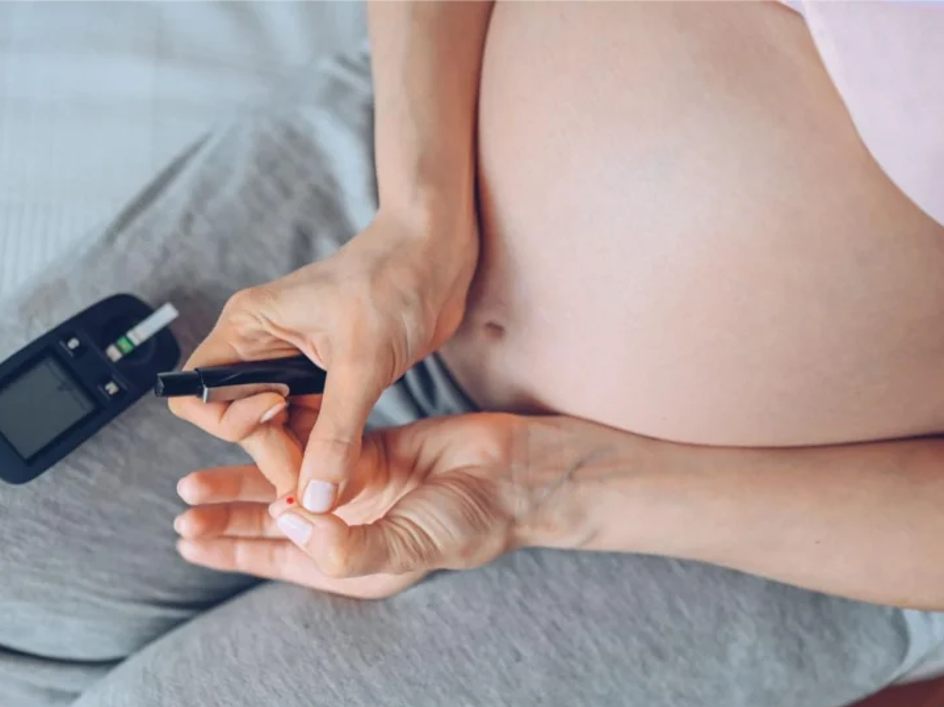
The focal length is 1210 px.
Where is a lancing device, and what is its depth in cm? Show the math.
Pixel: (244, 381)
Endpoints: (154, 386), (324, 374)
Apparent size = sqrt((324 - 154)^2 + (386 - 374)^2) = 170 px
Actual size ≈ 7.7 cm
Distance = focal length * actual size / apparent size = 1210 * 7.7 / 170 = 54.8 cm
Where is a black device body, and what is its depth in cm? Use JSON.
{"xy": [61, 391], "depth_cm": 59.2}
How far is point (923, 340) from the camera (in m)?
0.526
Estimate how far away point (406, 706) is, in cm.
58.1
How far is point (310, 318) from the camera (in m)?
0.554
